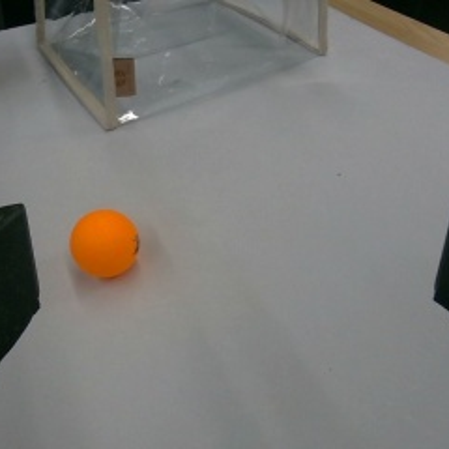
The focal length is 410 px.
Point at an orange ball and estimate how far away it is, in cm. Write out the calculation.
Location: (103, 236)
Opposite edges: (70, 244), (137, 244)
Apparent size = 137 − 70 = 67 px
Real size ≈ 3.8 cm
Depth = focal length × real size ÷ apparent size = 410 × 3.8 ÷ 67 = 23.3 cm
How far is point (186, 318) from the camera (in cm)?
22.8
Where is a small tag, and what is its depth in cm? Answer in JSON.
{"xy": [124, 62], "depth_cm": 33.0}
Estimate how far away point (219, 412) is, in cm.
19.4
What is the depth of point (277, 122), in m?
0.35
